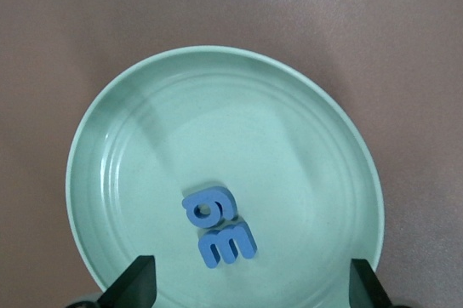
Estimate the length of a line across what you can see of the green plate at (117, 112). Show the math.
Real size ≈ 19.5 cm
Edge pixels: (66, 198), (382, 198)
Size in the image = 382 - 66 = 316 px
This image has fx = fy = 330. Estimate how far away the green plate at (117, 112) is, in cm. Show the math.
Distance = focal length · real size / size in the image = 330 · 19.5 / 316 = 20.4 cm
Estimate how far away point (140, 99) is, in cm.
20.6
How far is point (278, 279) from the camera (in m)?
0.224
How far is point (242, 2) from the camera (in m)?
0.196
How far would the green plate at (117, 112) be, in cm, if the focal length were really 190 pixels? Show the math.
Distance = focal length · real size / size in the image = 190 · 19.5 / 316 = 11.7 cm
